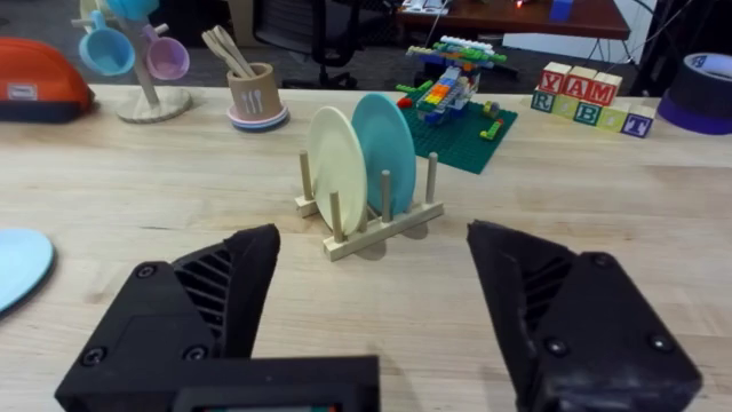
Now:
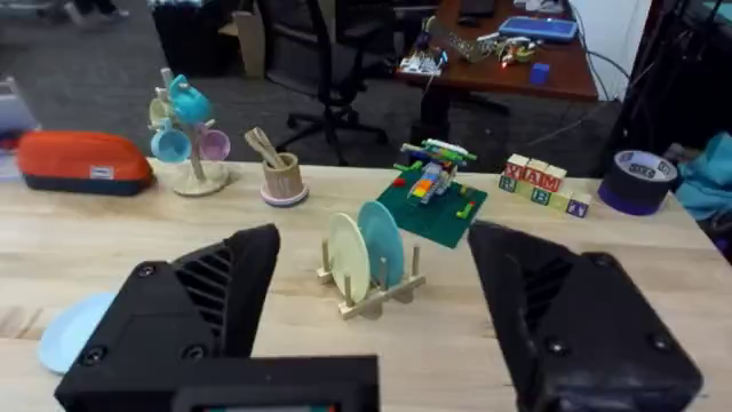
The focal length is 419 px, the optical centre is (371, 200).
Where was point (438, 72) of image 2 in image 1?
[445, 11]
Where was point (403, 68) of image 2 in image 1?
[404, 8]
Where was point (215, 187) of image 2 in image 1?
[171, 111]
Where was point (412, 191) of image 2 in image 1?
[423, 98]
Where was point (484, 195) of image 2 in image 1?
[513, 115]
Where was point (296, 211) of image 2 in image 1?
[274, 136]
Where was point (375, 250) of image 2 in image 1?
[376, 164]
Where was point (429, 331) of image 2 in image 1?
[452, 273]
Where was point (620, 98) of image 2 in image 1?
[636, 61]
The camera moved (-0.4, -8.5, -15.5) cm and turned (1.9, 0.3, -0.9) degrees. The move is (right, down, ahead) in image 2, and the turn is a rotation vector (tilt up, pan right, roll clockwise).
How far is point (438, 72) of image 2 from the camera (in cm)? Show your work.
Same point in image 1: (445, 11)
Lens distortion: small
Without the rotation = (445, 11) rotated by (-1.9, -0.3, 0.9) degrees = (445, 29)
Shift in y = 29 - 72 = -43 px
Pixels from centre = 29 - 200 = -171 px
Depth = (focal length * move down - pixels from centre * move ahead) / shift = (419 * (-8.5) - (-171) * (-15.5)) / (-43) = (-3561.5 - 2650.5) / (-43) = -6212 / (-43) = 144.5 cm
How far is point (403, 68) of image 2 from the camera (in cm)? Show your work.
Same point in image 1: (404, 8)
Lens distortion: small
Without the rotation = (404, 8) rotated by (-1.9, -0.3, 0.9) degrees = (404, 25)
Shift in y = 25 - 68 = -43 px
Pixels from centre = 25 - 200 = -175 px
Depth = (focal length * move down - pixels from centre * move ahead) / shift = (419 * (-8.5) - (-175) * (-15.5)) / (-43) = (-3561.5 - 2712.5) / (-43) = -6274 / (-43) = 145.9 cm
